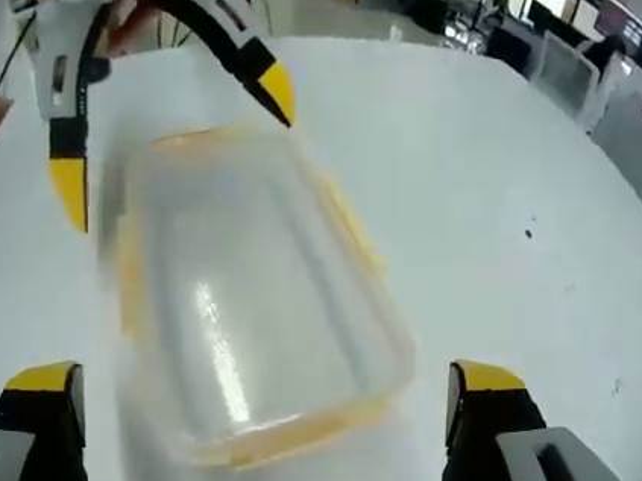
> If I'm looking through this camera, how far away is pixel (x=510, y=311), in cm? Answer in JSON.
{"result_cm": 24.0}
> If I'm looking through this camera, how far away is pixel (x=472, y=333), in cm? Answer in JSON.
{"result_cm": 22.3}
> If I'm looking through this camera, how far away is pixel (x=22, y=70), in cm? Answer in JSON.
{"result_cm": 45.2}
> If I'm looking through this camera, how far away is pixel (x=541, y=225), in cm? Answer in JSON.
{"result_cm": 31.8}
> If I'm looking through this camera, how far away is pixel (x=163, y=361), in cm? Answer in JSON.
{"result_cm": 17.0}
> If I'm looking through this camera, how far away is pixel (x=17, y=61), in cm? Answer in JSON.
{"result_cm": 44.0}
